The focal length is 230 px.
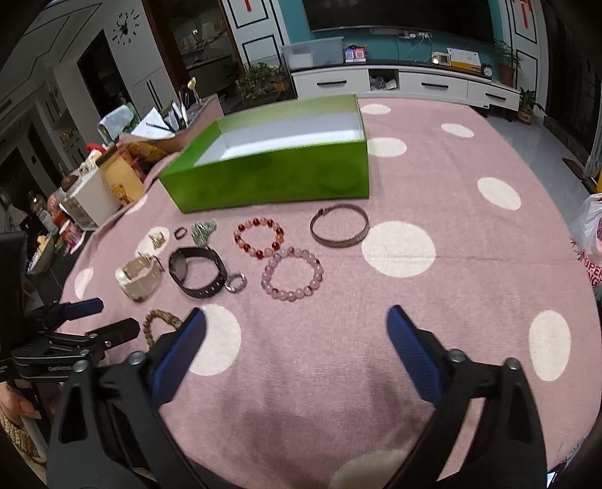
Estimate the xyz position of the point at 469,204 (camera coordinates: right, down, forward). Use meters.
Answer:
(0.204, -0.048, 0.216)

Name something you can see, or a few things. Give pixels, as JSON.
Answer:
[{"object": "plastic bag", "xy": [591, 245]}, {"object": "pink bracelet", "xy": [271, 277]}]

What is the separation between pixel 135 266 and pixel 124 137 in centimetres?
37.7

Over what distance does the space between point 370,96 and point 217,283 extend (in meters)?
1.886

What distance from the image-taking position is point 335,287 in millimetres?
195

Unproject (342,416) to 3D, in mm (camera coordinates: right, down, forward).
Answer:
(31, 119, 125)

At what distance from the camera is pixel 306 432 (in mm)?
122

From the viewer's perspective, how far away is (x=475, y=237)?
0.616ft

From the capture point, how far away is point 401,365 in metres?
0.139

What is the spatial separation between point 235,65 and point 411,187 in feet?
13.254

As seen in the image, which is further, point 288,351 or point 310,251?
point 310,251

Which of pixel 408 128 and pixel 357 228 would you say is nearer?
pixel 357 228

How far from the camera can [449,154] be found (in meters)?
0.285

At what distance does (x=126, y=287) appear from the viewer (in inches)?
8.35

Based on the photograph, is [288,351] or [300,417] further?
[288,351]

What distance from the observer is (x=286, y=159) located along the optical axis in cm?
23.2

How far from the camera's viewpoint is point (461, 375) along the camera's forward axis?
53mm

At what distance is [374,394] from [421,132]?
412 mm
